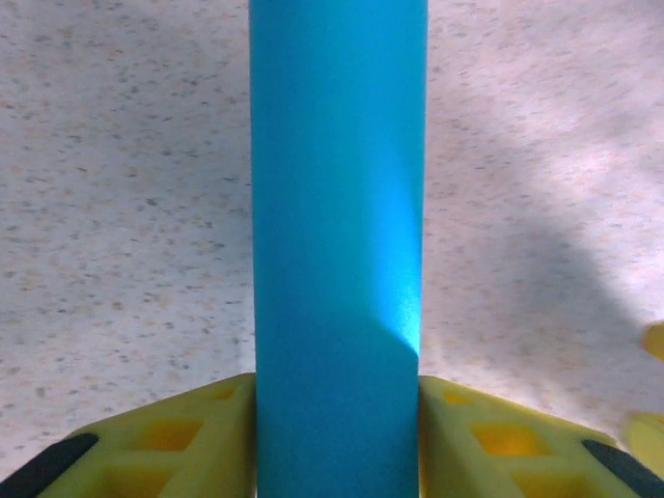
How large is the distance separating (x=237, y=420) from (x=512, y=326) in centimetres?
22.2

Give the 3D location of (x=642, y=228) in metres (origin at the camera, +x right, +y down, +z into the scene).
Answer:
(0.228, -0.014, 0.293)

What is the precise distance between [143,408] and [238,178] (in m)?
0.154

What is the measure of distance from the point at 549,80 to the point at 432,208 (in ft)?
0.456

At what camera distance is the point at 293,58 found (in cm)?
7.4

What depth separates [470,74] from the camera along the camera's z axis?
0.264 meters

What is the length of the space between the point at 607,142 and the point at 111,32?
32.8 centimetres

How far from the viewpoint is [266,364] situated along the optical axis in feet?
0.266

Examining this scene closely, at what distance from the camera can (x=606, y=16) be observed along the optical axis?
1.010ft

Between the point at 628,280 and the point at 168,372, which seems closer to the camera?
the point at 168,372

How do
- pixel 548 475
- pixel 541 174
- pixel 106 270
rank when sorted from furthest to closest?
pixel 541 174
pixel 106 270
pixel 548 475

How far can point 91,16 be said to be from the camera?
20.0cm

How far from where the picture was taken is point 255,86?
0.260 feet

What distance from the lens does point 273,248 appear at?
79 mm

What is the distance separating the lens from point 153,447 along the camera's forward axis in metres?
0.070

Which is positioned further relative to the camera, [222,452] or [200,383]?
[200,383]

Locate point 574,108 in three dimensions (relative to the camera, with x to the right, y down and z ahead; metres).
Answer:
(0.174, -0.101, 0.287)

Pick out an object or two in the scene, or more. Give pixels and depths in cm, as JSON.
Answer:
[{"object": "sheet", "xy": [337, 208], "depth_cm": 7.4}]
